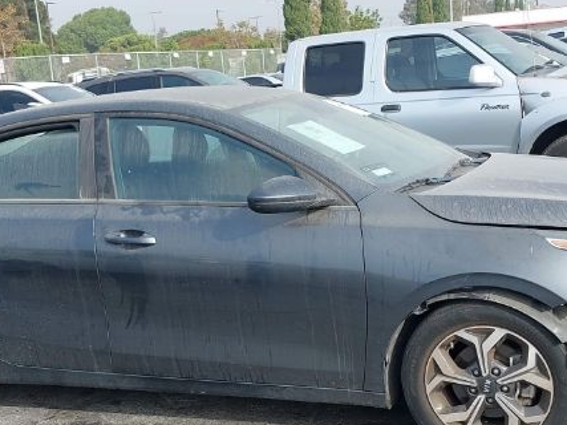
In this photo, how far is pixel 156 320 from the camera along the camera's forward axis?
4420 millimetres

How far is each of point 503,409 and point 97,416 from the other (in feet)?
7.01

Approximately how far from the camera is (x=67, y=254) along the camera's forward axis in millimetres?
4538

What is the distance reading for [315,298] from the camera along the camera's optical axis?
410 cm

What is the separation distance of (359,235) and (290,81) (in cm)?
567

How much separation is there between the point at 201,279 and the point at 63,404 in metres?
1.42

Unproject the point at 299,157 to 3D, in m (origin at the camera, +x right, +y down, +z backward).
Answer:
(0.07, -0.24, -4.26)

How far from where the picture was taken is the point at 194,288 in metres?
4.29

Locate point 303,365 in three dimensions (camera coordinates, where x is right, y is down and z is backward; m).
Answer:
(0.09, 0.67, -4.19)

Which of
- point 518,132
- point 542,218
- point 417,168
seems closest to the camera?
point 542,218

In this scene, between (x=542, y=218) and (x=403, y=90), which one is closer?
(x=542, y=218)

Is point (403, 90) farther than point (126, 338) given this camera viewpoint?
Yes

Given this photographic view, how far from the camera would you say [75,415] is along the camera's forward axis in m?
4.97

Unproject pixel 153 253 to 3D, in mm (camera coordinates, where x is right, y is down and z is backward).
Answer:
(-593, 185, -4368)

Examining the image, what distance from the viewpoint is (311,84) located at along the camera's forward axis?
9.48 m

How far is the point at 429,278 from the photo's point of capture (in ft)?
12.8

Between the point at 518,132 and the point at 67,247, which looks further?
the point at 518,132

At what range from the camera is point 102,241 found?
447 cm

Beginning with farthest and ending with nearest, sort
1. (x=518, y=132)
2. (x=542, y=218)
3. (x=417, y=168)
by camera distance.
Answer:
(x=518, y=132), (x=417, y=168), (x=542, y=218)

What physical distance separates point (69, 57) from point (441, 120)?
26.2 m

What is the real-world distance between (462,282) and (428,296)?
161mm

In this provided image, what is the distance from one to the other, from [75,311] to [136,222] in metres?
0.55

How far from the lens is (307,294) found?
4.10 m
